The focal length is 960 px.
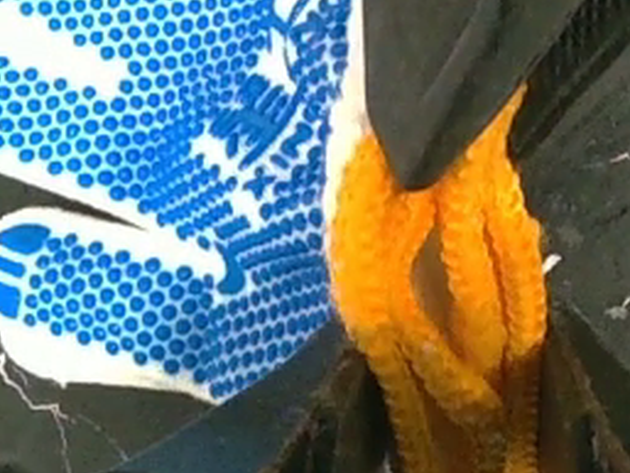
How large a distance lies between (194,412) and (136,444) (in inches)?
0.62

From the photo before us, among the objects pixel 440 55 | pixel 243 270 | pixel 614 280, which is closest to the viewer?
pixel 440 55

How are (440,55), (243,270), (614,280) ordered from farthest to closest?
(243,270), (614,280), (440,55)

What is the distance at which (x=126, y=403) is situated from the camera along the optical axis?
0.742ft

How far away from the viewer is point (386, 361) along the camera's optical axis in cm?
11.7

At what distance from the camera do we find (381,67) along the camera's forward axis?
10.2 cm

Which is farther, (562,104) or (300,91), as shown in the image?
(300,91)

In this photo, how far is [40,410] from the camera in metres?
0.233

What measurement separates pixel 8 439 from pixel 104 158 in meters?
0.070

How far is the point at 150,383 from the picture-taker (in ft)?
0.716

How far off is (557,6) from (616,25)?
1.3 centimetres

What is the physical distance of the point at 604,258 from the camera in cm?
19.3

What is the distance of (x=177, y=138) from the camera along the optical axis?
0.218 m

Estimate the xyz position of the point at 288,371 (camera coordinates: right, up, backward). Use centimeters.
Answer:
(-0.3, -1.5, -11.0)

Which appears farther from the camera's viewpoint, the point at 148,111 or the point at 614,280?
the point at 148,111

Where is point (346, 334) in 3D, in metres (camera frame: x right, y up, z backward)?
(0.004, -0.012, -0.122)

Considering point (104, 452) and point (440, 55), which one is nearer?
point (440, 55)

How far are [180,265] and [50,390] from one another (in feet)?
0.150

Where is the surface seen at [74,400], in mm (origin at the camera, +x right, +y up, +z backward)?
(-54, -37, -230)

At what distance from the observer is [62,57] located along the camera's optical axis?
0.225m

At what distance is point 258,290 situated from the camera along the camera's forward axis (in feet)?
0.692

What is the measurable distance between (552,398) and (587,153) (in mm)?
95

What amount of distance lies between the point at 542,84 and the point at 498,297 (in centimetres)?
3.2
